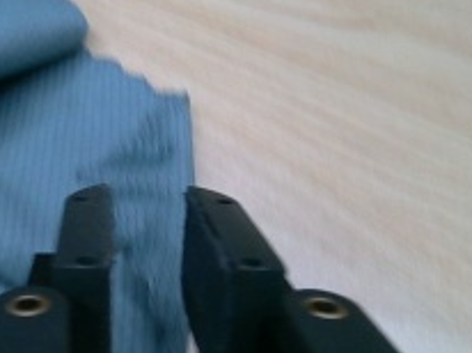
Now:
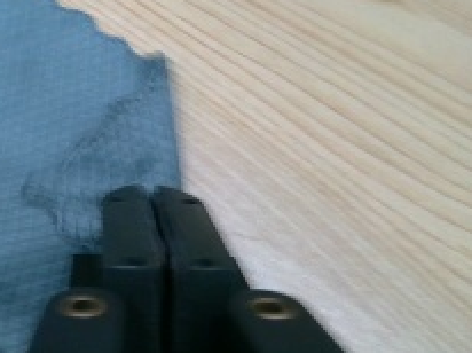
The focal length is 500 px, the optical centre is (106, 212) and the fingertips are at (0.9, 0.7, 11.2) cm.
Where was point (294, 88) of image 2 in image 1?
[283, 102]
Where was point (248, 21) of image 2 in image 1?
[243, 54]
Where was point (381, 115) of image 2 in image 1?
[358, 117]
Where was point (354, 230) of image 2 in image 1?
[340, 211]
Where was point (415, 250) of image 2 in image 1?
[394, 224]
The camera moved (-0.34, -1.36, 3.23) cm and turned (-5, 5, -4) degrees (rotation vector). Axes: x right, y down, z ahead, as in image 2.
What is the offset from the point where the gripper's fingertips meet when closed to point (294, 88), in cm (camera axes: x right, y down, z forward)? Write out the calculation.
In image 1: (283, 102)
Lens distortion: small
Without the rotation = (283, 102) rotated by (5, -5, 4) degrees = (247, 70)
Shift in x = 247 - 294 = -47 px
Pixels from centre = 247 - 106 = 141 px
Depth = (focal length × move right - pixels from centre × move ahead) / shift = (500 × (-0.34) - 141 × 3.23) / (-47) = (-170 - 455.43) / (-47) = -625.43 / (-47) = 13.3 cm
Right of the camera = (x - centre x) × depth / focal length = (294 - 106) × 13.3 / 500 = 5.0 cm
Down from the camera = (y - centre y) × depth / focal length = (88 - 212) × 13.3 / 500 = -3.3 cm
Offset = (right, down, depth) - fingertips = (5.0, -3.3, 13.3) - (0.9, 0.7, 11.2) = (4.1, -4.0, 2.1) cm
Would closing now pinch that exact spot? no
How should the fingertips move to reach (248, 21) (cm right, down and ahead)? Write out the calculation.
In image 1: (243, 54)
Lens distortion: small
Without the rotation = (243, 54) rotated by (5, -5, 4) degrees = (213, 17)
Shift in x = 213 - 248 = -35 px
Pixels from centre = 213 - 106 = 107 px
Depth = (focal length × move right - pixels from centre × move ahead) / shift = (500 × (-0.34) - 107 × 3.23) / (-35) = (-170 - 345.61) / (-35) = -515.61 / (-35) = 14.7 cm
Right of the camera = (x - centre x) × depth / focal length = (248 - 106) × 14.7 / 500 = 4.2 cm
Down from the camera = (y - centre y) × depth / focal length = (21 - 212) × 14.7 / 500 = -5.6 cm
Offset = (right, down, depth) - fingertips = (4.2, -5.6, 14.7) - (0.9, 0.7, 11.2) = (3.3, -6.3, 3.5) cm
Would closing now pinch that exact spot? no
